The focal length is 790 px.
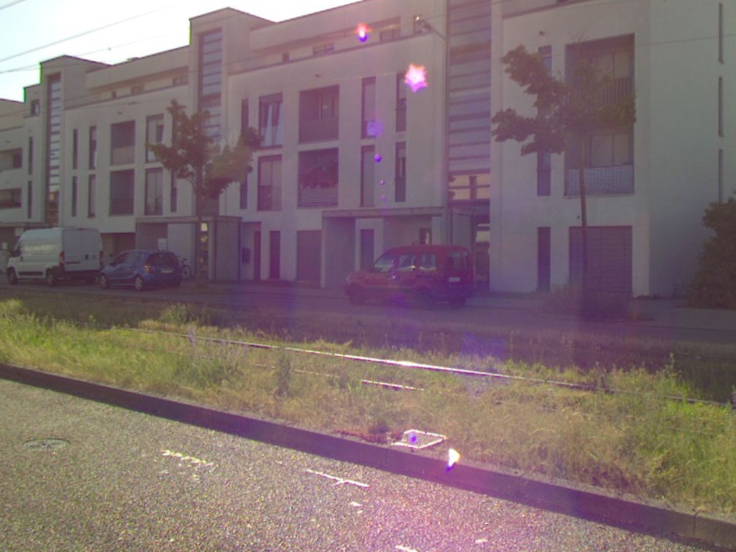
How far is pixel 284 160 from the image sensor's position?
3621 centimetres

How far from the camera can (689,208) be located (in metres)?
27.9

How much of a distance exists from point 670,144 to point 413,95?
397 inches

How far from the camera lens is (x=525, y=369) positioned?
10261mm

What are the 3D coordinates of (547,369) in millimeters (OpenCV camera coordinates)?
(2197, 1101, 9750)

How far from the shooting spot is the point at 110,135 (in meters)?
45.7

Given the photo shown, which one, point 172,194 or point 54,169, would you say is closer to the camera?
point 172,194

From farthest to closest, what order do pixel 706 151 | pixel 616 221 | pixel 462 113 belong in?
pixel 462 113 → pixel 706 151 → pixel 616 221

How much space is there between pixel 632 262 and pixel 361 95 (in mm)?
13504

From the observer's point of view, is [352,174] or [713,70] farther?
[352,174]

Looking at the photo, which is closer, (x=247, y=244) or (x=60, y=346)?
(x=60, y=346)

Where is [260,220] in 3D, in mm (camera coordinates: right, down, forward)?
(-5025, -2576, 37319)

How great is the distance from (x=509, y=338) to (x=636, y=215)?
521 inches

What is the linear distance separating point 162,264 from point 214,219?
4.59 meters

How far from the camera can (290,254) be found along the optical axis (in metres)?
36.0

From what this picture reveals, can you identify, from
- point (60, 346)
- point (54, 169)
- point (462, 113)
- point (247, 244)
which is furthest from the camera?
point (54, 169)

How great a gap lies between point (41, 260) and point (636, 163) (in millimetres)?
24935

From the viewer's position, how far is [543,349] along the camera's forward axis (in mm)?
12224

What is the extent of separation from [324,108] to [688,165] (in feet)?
53.4

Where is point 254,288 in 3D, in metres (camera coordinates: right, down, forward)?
(-4.65, 0.49, 32.71)

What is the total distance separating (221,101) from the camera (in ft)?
127

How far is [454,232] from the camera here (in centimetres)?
2669

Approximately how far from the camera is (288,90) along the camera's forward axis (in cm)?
3594
